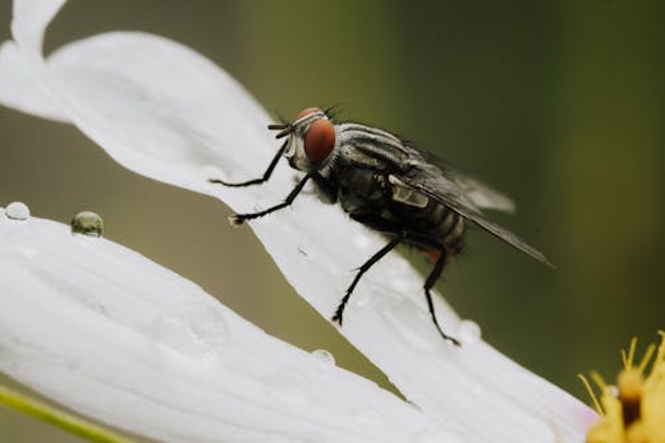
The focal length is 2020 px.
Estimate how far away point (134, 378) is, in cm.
6.5
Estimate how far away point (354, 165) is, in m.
0.084
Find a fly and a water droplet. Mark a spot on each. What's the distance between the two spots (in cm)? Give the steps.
Fly: at (386, 193), depth ~ 8.4 cm
Water droplet: at (192, 330), depth ~ 6.8 cm
Difference across the image ~ 0.8 cm
Depth difference = 8.4 - 6.8 = 1.6 cm
Total distance = sqrt(difference across the image**2 + depth difference**2) = sqrt(0.8**2 + 1.6**2) = 1.8 cm
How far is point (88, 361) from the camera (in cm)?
6.4
